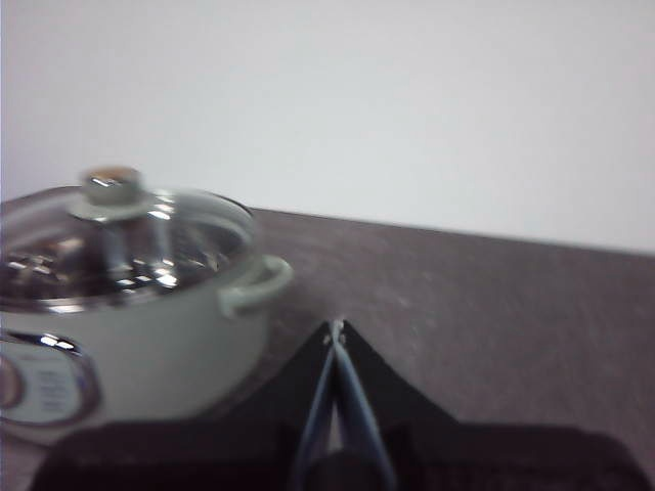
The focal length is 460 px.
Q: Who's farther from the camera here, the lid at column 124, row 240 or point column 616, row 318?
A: point column 616, row 318
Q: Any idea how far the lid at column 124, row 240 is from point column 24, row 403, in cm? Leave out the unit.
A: 14.2
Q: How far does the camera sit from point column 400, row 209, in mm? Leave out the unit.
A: 822
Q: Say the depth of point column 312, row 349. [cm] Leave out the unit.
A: 11.0
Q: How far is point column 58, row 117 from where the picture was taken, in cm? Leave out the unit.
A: 95.4
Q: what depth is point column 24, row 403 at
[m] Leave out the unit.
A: 0.308
